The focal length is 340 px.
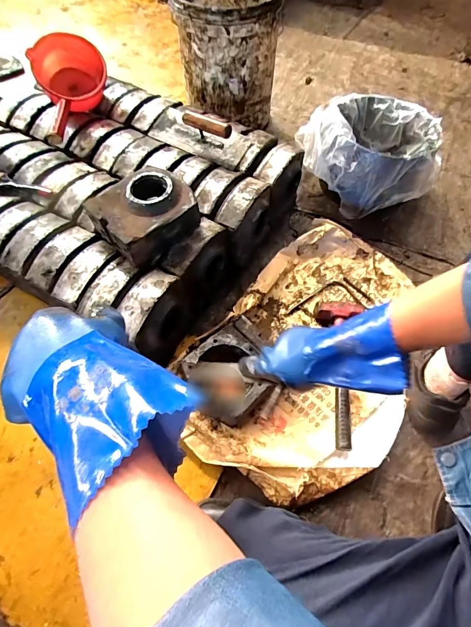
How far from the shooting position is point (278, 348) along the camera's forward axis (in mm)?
479

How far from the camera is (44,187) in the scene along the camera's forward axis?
2.545ft

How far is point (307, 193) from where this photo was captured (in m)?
1.029

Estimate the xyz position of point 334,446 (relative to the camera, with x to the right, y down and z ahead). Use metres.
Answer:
(0.196, 0.263, 0.678)

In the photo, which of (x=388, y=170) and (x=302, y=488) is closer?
(x=302, y=488)

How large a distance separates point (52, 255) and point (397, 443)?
793 millimetres

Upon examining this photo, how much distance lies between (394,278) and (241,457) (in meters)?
0.562

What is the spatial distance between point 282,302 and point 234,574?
0.698 meters

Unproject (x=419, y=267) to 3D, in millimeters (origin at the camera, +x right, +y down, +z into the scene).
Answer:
(482, -121, 892)

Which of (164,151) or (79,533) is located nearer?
(79,533)

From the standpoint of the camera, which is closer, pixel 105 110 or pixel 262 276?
pixel 262 276

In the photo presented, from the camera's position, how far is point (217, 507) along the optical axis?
24.13 inches

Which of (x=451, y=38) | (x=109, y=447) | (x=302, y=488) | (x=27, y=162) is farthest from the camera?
(x=451, y=38)

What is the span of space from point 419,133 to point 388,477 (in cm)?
86.7

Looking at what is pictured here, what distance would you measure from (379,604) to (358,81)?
1.516m

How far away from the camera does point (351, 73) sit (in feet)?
4.128

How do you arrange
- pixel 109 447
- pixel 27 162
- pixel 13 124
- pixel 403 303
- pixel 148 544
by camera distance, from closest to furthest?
pixel 148 544 < pixel 109 447 < pixel 403 303 < pixel 27 162 < pixel 13 124

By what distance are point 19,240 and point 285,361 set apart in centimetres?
60.8

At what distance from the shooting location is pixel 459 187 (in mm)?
999

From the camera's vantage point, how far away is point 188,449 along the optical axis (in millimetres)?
676

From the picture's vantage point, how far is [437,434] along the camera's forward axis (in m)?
0.695

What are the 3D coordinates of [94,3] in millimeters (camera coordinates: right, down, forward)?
(-653, -1436, 1588)

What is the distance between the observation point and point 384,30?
54.31 inches
